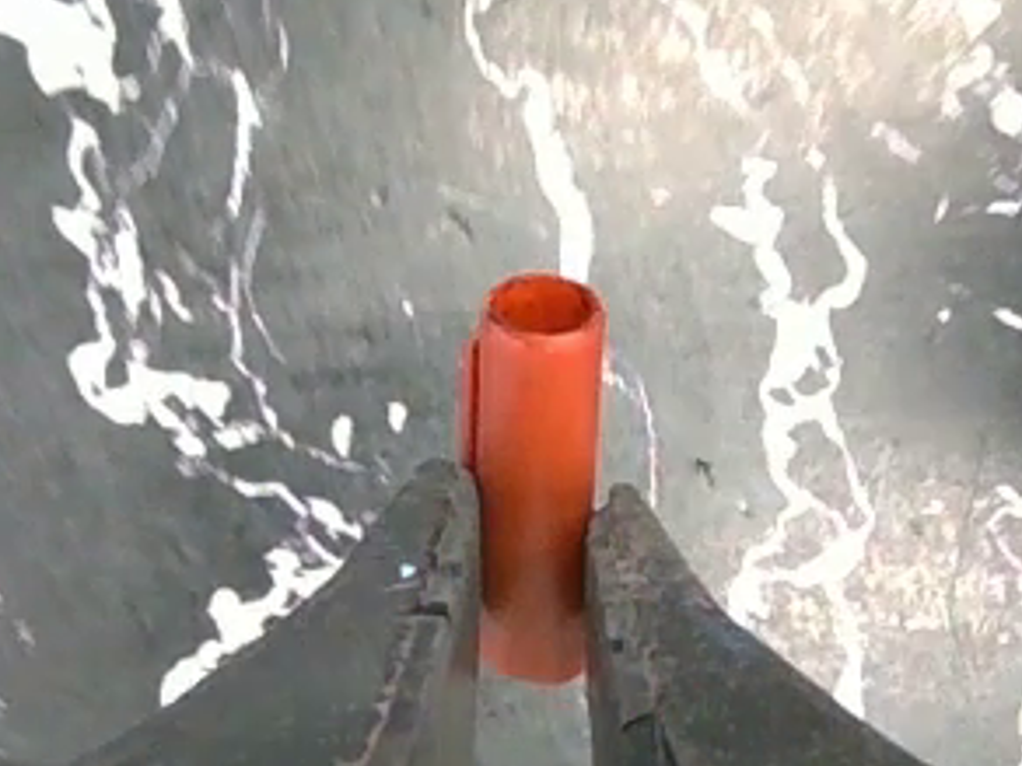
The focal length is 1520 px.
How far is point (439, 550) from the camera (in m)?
0.115
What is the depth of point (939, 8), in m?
0.306
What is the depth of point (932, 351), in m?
0.309
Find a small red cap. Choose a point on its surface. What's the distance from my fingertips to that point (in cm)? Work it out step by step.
Where the fingertips would meet: pixel (529, 506), depth ≈ 14.9 cm
Small red cap: pixel (533, 421), depth ≈ 13.0 cm
Ahead = object depth - fingertip depth = 13.0 - 14.9 = -1.9 cm
Right of the fingertips ≈ 0.1 cm
Down from the fingertips ≈ -0.9 cm
Total distance = √(ahead² + right² + down²) = √((-1.9)² + 0.1² + (-0.9)²) = 2.1 cm
